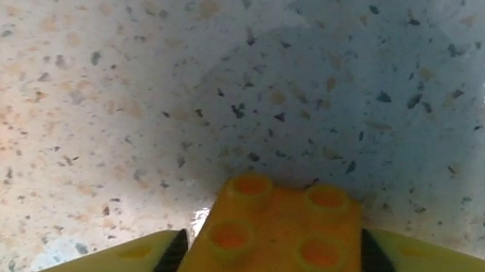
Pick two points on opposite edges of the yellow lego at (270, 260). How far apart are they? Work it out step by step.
True size ≈ 3.1 cm
Edges: (184, 260), (360, 260)
Size in pixels = 360 - 184 = 176 px
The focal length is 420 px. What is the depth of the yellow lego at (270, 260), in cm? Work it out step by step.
Depth = focal length × true size / size in pixels = 420 × 3.1 / 176 = 7.4 cm
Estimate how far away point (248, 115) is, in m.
0.092
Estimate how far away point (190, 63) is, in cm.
9.0
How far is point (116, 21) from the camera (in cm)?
9.0
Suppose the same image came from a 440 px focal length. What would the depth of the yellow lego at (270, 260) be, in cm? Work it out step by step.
Depth = focal length × true size / size in pixels = 440 × 3.1 / 176 = 7.8 cm
